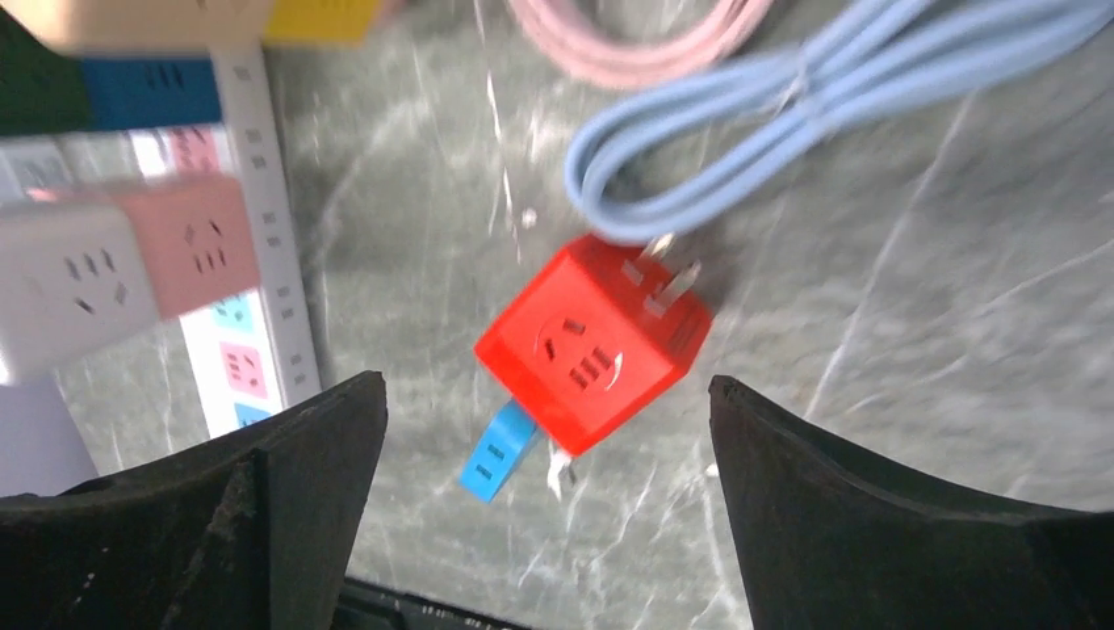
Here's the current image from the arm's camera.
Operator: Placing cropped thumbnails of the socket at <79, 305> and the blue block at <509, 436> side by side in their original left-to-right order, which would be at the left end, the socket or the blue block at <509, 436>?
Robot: the socket
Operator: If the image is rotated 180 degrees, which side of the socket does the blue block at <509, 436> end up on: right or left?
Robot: left
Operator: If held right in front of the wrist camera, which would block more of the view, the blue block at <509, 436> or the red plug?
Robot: the red plug
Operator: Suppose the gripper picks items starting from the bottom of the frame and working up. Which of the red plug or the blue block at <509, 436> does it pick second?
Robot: the red plug
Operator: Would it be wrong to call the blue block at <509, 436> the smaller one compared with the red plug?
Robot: no
